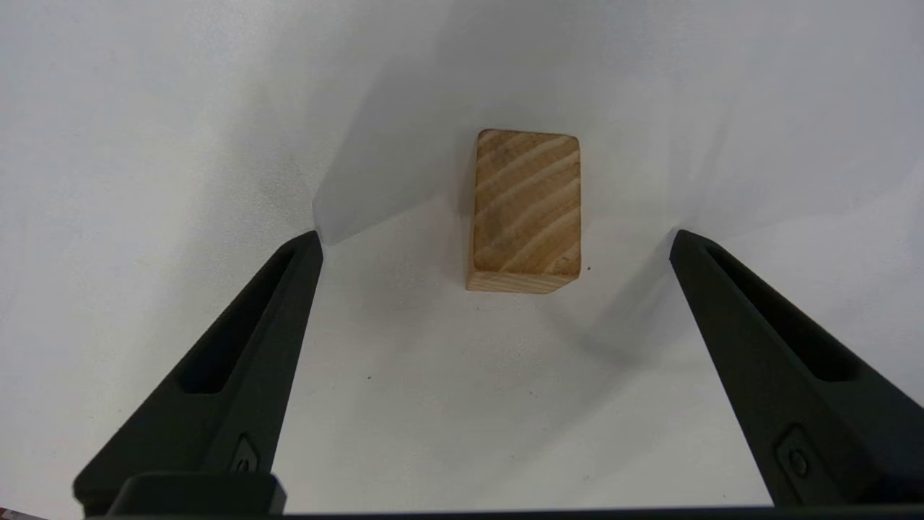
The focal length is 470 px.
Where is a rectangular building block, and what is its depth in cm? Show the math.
Location: (526, 205)
Edges: (473, 209), (581, 216)
Size in pixels = sqrt((581 - 473)^2 + (216 - 209)^2) = 108 px
True size ≈ 2.5 cm
Distance = focal length * true size / size in pixels = 470 * 2.5 / 108 = 10.9 cm
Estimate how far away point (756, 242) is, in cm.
13.1
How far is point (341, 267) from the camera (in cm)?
13.6
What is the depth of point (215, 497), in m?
0.057
